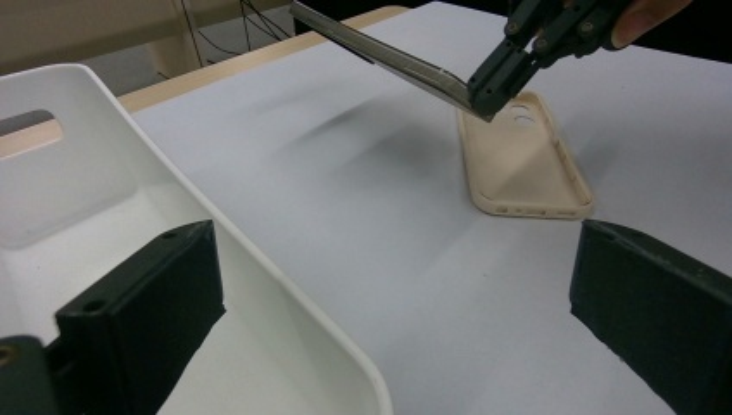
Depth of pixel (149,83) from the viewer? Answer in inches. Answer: around 76.8 in
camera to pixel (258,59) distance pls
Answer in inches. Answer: around 20.3 in
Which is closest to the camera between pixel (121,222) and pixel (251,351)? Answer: pixel (251,351)
